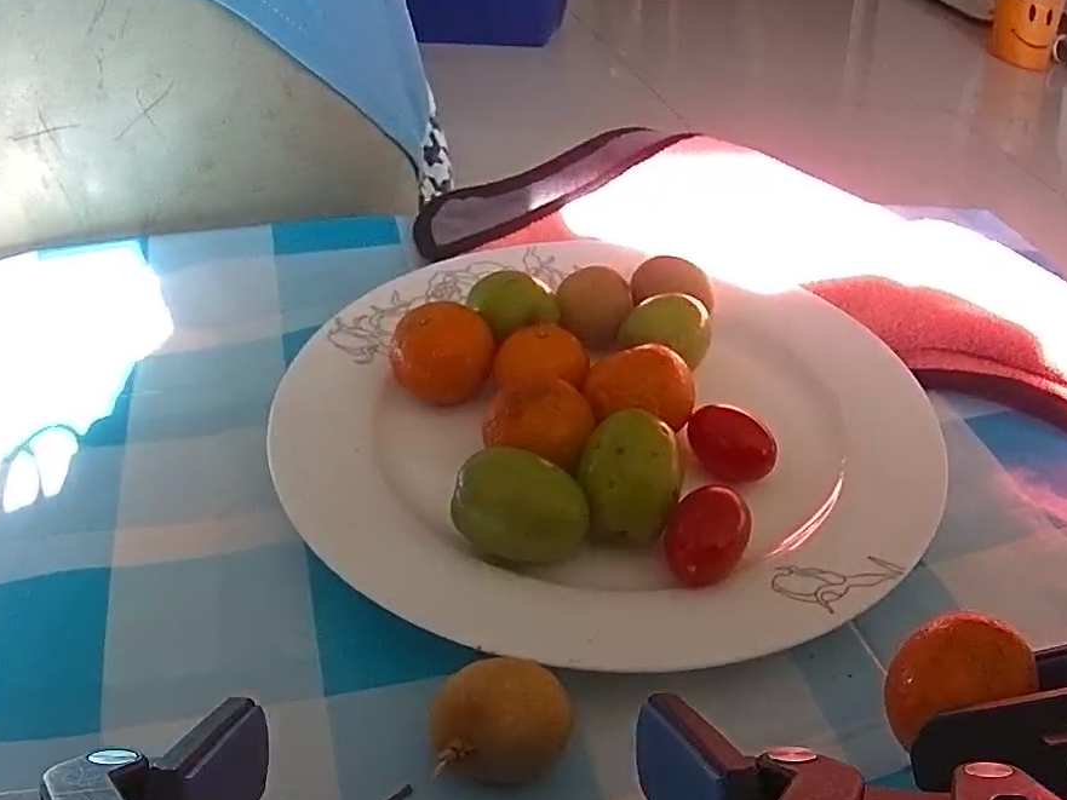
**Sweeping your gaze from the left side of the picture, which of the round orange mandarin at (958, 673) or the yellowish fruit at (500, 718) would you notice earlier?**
the yellowish fruit

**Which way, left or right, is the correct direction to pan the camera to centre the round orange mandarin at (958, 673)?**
right

